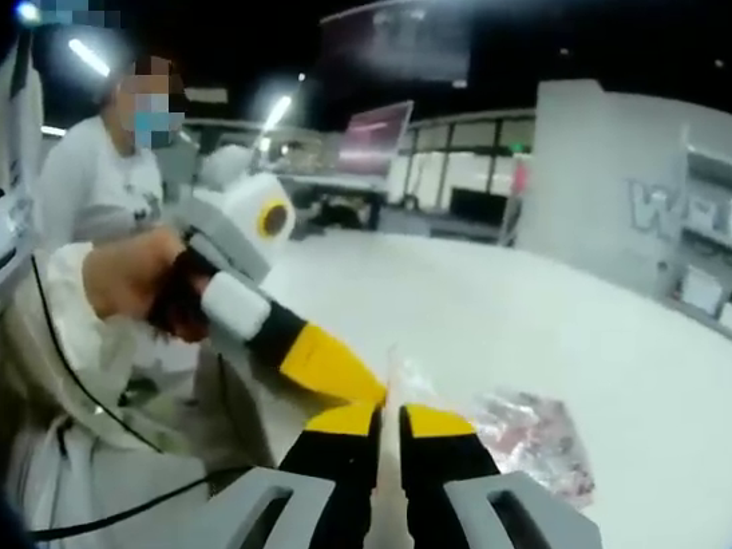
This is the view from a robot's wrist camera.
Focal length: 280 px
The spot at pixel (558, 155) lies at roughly 2.163 metres from the camera.
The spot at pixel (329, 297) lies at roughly 0.308 metres from the camera.
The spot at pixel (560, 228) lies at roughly 2.220 metres from the camera.
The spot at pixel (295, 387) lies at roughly 0.161 metres from the camera.
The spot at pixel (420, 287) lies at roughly 0.402 metres from the camera.
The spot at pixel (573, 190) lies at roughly 2.071 metres from the camera.
